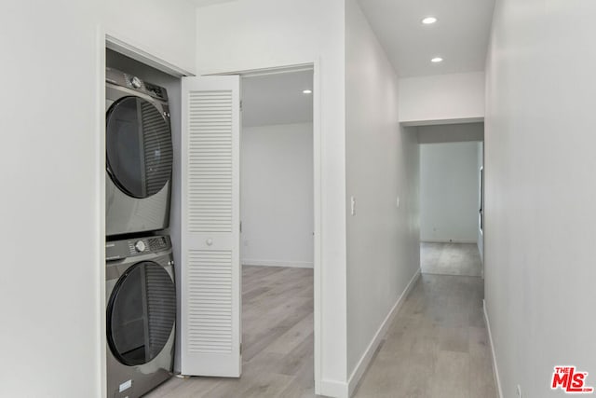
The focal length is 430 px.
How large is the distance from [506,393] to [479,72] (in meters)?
3.65

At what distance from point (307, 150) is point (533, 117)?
644cm

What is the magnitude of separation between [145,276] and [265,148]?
5716mm

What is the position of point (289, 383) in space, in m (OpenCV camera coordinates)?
(-0.06, 1.26, 2.94)

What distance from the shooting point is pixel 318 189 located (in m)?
2.80

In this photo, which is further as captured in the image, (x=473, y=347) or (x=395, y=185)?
(x=395, y=185)

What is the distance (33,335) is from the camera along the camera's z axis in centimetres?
187

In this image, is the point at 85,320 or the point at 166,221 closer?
the point at 85,320

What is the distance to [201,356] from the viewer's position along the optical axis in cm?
302

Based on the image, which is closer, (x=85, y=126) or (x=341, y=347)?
(x=85, y=126)

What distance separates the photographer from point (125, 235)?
277 centimetres

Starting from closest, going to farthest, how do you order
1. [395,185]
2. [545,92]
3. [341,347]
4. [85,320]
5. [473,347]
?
[545,92] → [85,320] → [341,347] → [473,347] → [395,185]

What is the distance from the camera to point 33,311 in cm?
187

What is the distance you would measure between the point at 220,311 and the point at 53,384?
1.19 metres

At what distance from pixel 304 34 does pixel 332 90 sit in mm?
430

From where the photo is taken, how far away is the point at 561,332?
1.14 meters

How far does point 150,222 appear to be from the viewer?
9.21ft

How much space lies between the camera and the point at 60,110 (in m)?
2.00

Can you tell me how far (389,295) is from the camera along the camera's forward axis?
4398mm

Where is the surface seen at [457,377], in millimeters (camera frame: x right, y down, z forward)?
(1134, 1263, 3057)

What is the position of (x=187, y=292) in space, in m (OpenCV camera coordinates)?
(-0.78, 0.66, 3.04)

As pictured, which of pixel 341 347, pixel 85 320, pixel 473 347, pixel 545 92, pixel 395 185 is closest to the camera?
pixel 545 92

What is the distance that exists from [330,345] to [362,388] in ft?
1.37
